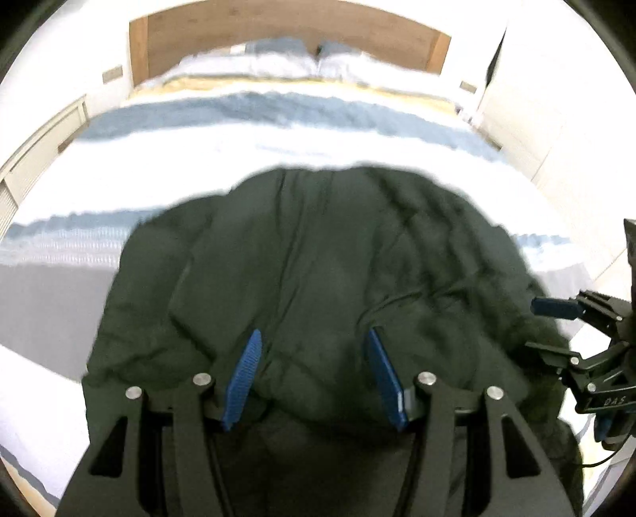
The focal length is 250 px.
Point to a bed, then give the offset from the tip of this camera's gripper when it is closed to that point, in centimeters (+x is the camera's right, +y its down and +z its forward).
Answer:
(278, 135), offset (-7.7, -31.5, 32.8)

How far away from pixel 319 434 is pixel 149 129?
0.717 meters

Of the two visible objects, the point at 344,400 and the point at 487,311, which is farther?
the point at 487,311

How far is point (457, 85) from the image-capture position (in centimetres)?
113.8

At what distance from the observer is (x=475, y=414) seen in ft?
0.186

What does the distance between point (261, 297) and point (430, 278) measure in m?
0.115

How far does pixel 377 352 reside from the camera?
94 millimetres

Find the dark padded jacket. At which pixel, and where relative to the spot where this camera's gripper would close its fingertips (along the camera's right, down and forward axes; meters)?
(318,271), offset (0.002, -0.033, 0.029)

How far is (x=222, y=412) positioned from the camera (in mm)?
62

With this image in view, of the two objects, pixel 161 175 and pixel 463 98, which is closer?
pixel 161 175

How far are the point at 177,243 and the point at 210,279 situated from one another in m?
0.076

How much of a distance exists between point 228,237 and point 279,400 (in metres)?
0.105

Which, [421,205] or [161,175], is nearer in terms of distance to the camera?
[421,205]

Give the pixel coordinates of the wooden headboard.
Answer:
(294, 28)

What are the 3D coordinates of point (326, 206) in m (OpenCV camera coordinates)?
(0.008, -0.046, 0.177)

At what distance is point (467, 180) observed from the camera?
477 mm

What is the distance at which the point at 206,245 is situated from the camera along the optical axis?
150mm

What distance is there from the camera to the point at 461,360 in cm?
12.6

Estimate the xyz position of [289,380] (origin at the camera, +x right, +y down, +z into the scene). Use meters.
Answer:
(-0.014, 0.063, 0.127)

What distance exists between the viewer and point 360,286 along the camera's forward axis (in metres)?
0.158
